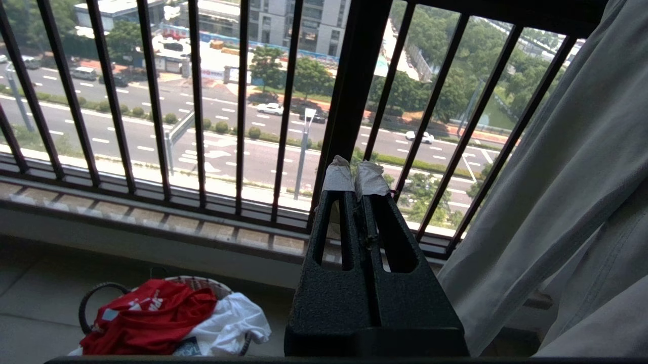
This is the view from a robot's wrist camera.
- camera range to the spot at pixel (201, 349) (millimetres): 697
